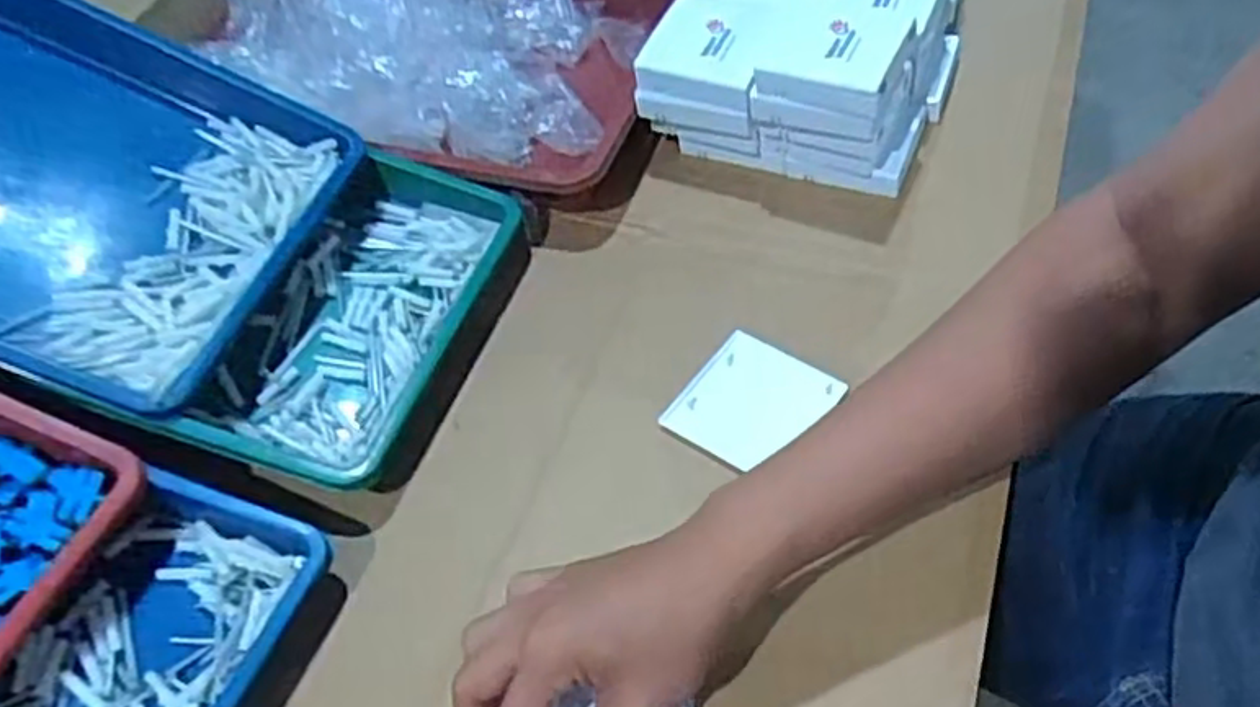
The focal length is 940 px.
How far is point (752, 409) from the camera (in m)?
0.577
